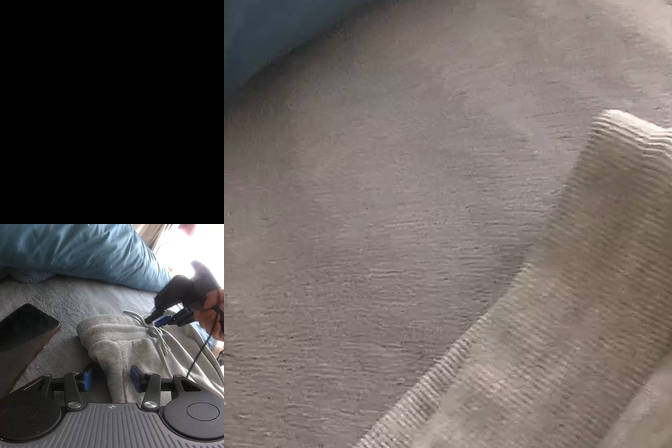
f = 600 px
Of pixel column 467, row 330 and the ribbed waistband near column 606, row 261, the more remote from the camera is pixel column 467, row 330.
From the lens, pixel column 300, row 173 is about 0.228 m away.
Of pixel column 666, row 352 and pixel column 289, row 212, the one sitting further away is pixel column 289, row 212.
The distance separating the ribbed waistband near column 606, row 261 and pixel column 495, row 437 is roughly 0.055 m.
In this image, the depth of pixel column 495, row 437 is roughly 0.143 m.
